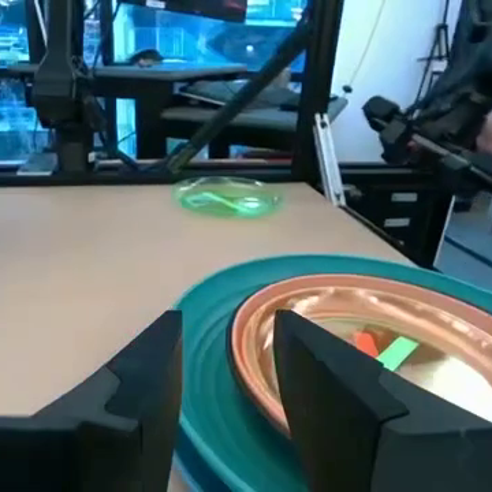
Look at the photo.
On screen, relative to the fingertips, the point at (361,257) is higher.
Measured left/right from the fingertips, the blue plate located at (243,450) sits 0.7 in right.
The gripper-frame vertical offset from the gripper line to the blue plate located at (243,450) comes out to 4.1 in down.
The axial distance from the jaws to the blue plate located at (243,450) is 2.6 in.
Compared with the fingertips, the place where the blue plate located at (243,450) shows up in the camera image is lower.
